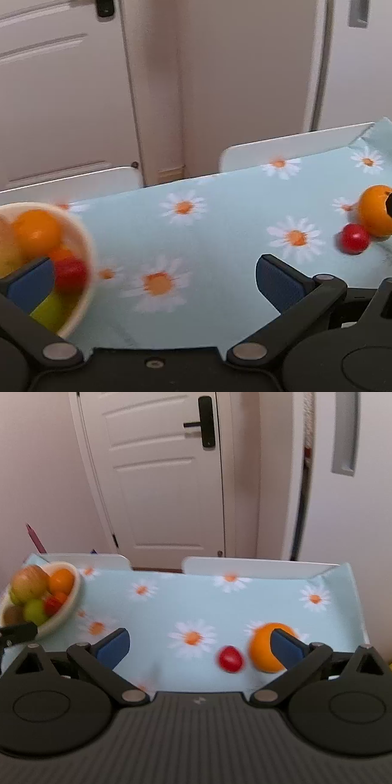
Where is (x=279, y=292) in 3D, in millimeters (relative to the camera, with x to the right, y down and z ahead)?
(34, 38, 121)

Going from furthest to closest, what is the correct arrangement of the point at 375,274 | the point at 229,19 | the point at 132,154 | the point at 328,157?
the point at 132,154 → the point at 229,19 → the point at 328,157 → the point at 375,274

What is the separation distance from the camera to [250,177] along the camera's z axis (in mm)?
401

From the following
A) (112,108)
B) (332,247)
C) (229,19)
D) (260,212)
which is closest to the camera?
(332,247)

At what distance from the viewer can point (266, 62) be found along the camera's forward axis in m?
0.555

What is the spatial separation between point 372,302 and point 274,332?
0.034m

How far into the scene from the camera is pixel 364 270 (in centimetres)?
29.3

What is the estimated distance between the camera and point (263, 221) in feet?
1.143

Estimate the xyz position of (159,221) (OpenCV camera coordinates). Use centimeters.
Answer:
(-4.0, 2.7, 34.8)

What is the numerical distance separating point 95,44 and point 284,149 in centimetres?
88.7

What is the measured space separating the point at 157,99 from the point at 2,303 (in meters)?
1.231

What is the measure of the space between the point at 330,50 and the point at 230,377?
1.605 ft

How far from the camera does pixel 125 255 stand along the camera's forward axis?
0.312 meters

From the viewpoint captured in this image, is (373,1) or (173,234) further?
(373,1)

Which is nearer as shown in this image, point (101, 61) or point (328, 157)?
point (328, 157)

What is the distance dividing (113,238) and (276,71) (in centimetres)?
40.8

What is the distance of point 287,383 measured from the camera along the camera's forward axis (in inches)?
2.05

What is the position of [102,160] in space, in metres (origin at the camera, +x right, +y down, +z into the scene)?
(-0.397, -0.151, 1.329)

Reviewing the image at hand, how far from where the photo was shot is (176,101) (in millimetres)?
1259

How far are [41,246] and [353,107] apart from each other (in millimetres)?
526

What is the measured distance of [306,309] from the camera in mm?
80

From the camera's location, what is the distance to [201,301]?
275 mm

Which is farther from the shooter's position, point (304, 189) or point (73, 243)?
point (304, 189)
